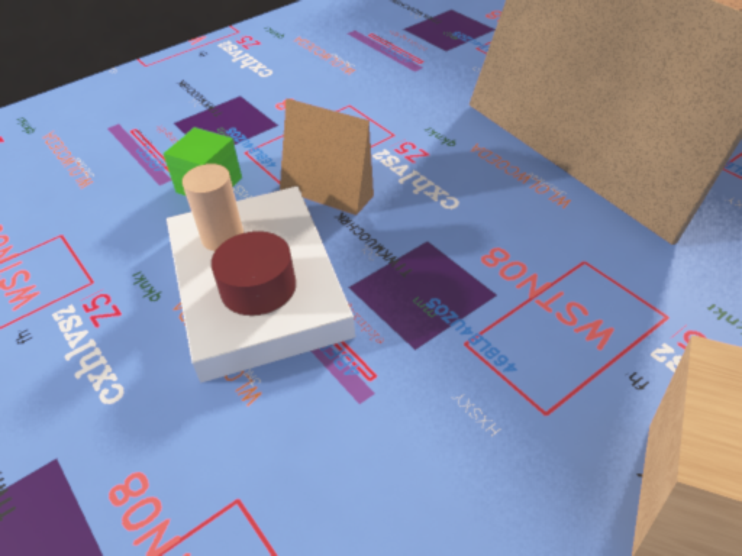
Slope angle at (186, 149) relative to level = 0 degrees
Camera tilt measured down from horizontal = 46 degrees
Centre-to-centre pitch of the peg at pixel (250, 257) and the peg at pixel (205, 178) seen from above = 4 centimetres
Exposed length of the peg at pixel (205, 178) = 4 centimetres
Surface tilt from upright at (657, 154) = 21 degrees
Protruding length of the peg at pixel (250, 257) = 2 centimetres
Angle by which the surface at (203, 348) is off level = 0 degrees
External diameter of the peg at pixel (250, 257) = 4 centimetres
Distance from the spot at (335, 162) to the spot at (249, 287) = 11 centimetres
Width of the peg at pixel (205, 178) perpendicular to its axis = 2 centimetres
